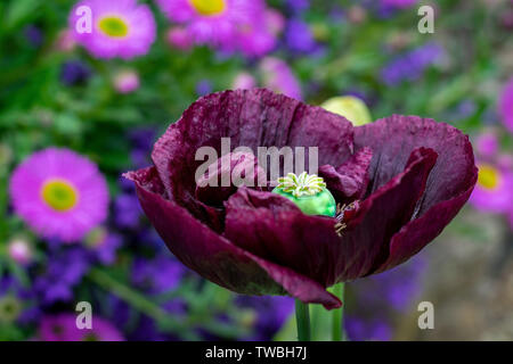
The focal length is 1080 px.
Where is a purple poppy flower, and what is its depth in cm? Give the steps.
Location: (283, 236)
Opposite edges: (143, 201), (471, 188)
Span in pixels = √((471 - 143)² + (201 - 188)²) = 328 px
Physical span ≈ 9.0 cm
Distance = focal length × physical span / span in pixels = 1080 × 9.0 / 328 = 29.6 cm
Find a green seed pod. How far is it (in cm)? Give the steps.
Location: (307, 193)
Opposite edges: (278, 179), (335, 208)
Span in pixels = √((335 - 278)² + (208 - 179)²) = 64 px
Physical span ≈ 1.8 cm
Distance = focal length × physical span / span in pixels = 1080 × 1.8 / 64 = 30.4 cm
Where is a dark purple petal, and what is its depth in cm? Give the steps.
Location: (219, 249)
Opposite edges: (125, 174), (338, 306)
Span in pixels = √((338 - 125)² + (306 - 174)²) = 251 px
Physical span ≈ 6.5 cm
Distance = focal length × physical span / span in pixels = 1080 × 6.5 / 251 = 28.0 cm
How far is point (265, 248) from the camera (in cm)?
29.0
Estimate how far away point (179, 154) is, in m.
0.314
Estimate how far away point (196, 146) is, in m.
0.321
